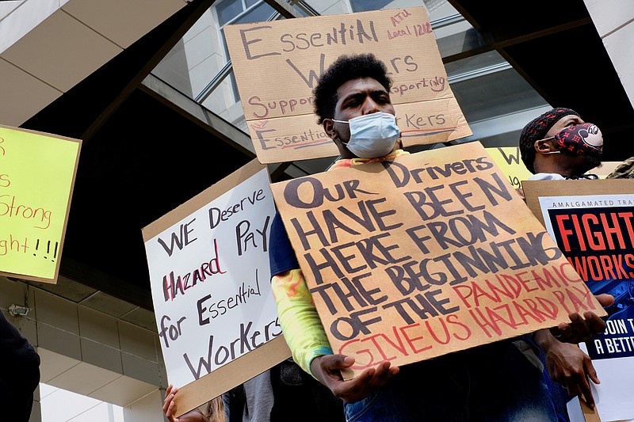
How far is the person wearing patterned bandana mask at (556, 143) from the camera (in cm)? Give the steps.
Endpoints: (519, 143), (603, 143)
Actual size ≈ 27.1 cm
Size in the image = 603 − 519 = 84 px
Focal length ≈ 940 px
Depth = focal length × actual size / size in the image = 940 × 27.1 / 84 = 303.3 cm
